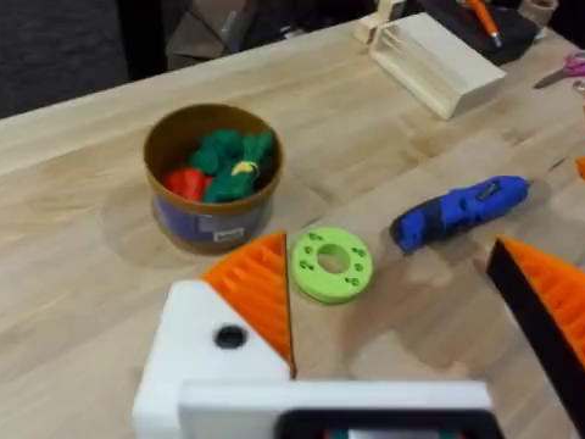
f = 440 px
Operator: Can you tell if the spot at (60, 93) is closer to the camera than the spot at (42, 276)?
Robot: no
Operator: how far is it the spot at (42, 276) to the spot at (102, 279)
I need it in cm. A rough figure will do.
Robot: 6
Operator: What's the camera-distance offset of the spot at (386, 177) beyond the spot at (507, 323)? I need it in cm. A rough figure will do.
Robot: 10
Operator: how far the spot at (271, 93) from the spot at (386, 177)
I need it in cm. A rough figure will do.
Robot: 21
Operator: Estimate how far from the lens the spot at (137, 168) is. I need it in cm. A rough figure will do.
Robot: 53
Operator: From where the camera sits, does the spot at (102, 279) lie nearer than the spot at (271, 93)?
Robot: yes
